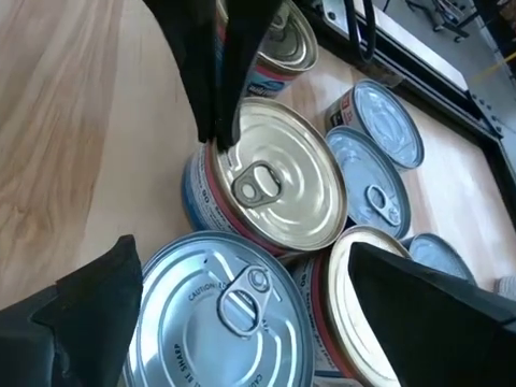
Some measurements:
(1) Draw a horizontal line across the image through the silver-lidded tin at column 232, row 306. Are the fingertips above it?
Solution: yes
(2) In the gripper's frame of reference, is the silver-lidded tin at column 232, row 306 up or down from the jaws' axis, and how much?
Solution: 0.038 metres down
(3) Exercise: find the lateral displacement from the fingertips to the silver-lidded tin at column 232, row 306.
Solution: 0.006 metres to the left
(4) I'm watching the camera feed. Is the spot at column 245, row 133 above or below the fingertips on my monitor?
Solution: above
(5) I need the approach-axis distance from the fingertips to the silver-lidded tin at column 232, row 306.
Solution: 0.023 metres
